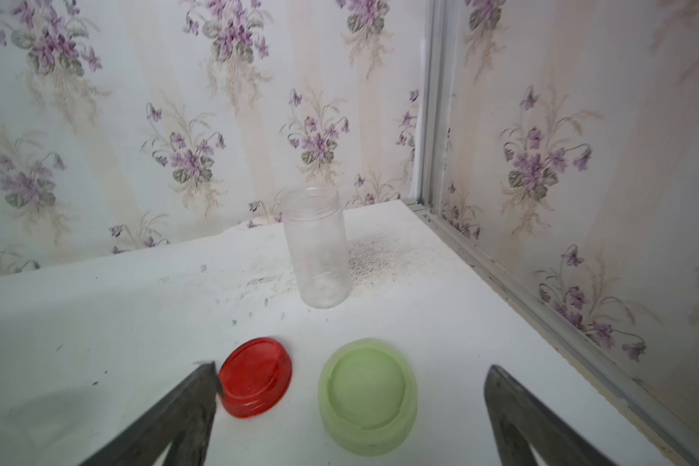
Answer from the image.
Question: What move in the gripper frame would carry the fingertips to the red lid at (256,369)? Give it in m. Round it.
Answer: left: 0.08, down: 0.12, forward: 0.09

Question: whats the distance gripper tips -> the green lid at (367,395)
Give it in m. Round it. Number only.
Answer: 0.14

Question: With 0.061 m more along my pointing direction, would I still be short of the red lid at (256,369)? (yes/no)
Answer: yes

